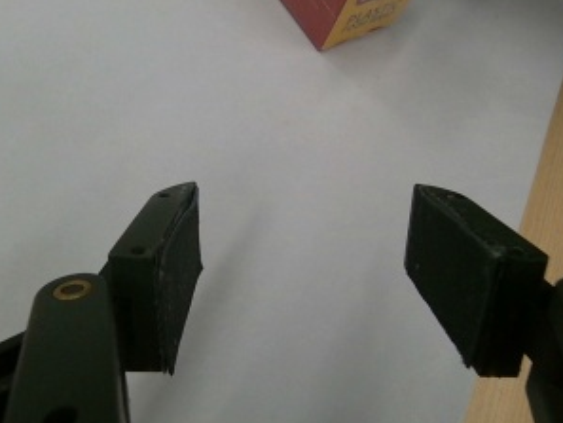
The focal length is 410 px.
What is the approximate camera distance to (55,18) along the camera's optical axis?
0.177m

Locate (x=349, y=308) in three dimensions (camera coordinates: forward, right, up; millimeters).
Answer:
(167, 27, -39)

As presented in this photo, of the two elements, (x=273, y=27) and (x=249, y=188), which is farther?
(x=273, y=27)

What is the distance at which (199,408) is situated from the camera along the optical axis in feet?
0.459

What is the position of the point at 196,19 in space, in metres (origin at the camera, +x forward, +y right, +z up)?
(0.197, -0.042, 0.093)

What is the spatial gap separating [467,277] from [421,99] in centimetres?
15.8

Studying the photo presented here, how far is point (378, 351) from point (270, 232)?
0.064 meters

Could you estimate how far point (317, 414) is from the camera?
0.491 ft

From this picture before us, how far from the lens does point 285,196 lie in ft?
0.580

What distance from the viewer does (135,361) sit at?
0.075 m

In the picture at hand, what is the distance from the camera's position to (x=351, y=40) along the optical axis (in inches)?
8.68

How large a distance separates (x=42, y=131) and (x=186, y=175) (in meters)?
0.059

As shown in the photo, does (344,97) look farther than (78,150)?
Yes

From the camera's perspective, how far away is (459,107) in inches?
8.80

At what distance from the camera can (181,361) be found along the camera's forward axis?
0.144m

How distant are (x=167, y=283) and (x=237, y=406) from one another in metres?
0.087

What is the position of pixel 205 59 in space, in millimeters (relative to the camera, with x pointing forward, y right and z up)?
(190, -36, 71)

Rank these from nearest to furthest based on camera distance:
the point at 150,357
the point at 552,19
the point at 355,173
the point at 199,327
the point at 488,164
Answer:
the point at 150,357 < the point at 199,327 < the point at 355,173 < the point at 488,164 < the point at 552,19

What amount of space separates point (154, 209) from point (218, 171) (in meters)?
0.085

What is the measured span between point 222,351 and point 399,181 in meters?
0.111

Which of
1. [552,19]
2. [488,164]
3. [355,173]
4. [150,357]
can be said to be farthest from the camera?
[552,19]

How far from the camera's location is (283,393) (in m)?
0.149

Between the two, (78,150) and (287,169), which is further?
(287,169)
